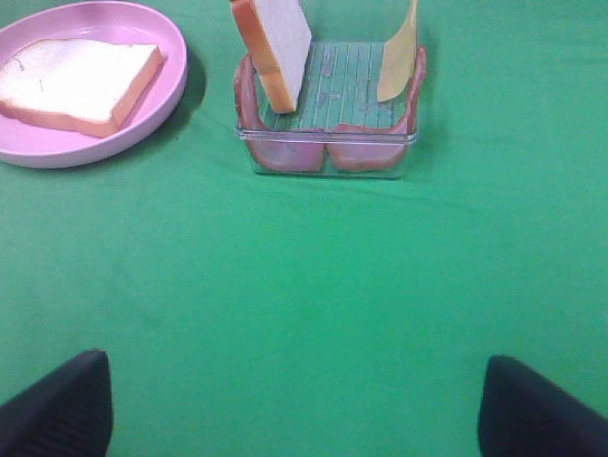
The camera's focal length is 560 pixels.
Left or right of the gripper: the plate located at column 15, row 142?
I'd say left.

Would the gripper still be short of the plate after advancing 300 mm in the direction it points?
yep

